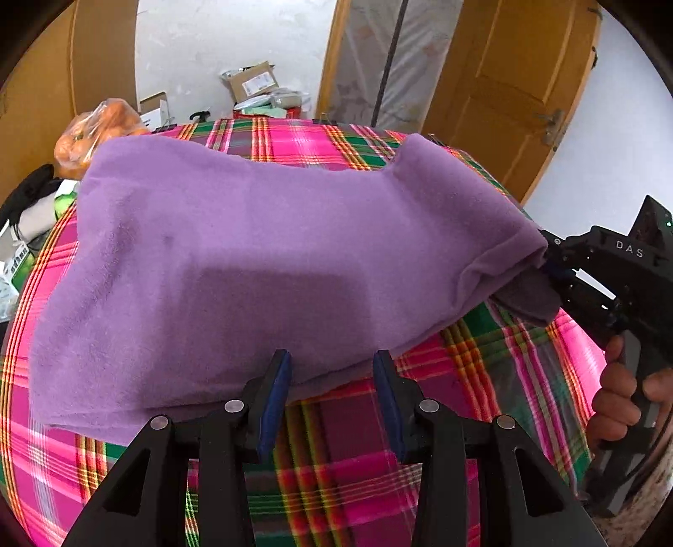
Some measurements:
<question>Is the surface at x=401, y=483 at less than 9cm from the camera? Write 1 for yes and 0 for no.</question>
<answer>0</answer>
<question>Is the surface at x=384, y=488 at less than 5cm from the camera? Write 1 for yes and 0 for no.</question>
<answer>0</answer>
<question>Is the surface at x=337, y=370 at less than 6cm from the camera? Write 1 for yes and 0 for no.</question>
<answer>0</answer>
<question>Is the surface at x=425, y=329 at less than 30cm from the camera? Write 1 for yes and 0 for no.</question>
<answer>1</answer>
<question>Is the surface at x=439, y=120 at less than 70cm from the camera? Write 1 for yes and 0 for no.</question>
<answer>0</answer>
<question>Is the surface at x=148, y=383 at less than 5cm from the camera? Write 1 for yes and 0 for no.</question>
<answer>0</answer>
